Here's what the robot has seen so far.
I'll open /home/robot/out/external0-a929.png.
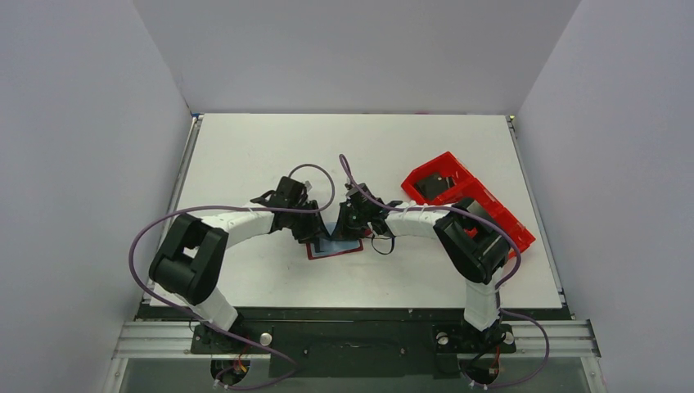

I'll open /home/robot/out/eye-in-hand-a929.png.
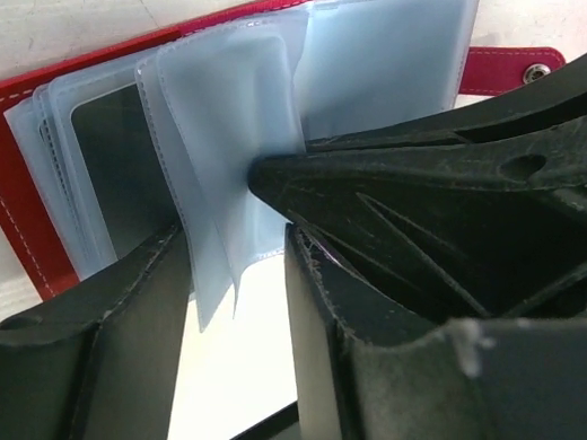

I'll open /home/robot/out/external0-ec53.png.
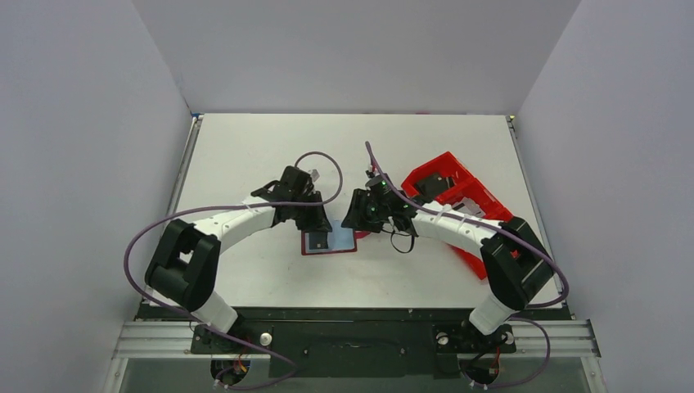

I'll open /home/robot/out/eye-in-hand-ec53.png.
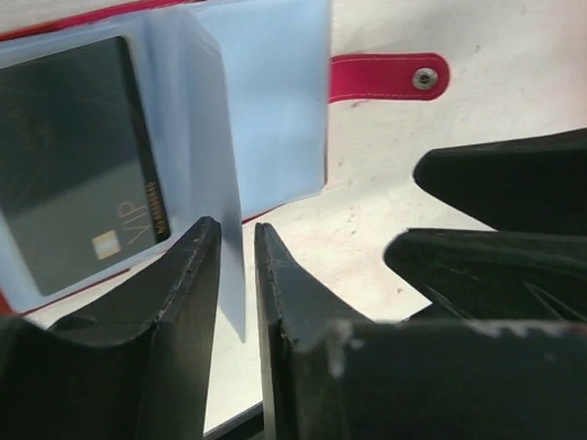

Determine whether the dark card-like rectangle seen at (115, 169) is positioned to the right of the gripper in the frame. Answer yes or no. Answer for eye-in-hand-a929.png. no
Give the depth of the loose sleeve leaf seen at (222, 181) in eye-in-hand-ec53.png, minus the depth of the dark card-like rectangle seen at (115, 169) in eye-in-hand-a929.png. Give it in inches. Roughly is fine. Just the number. 1
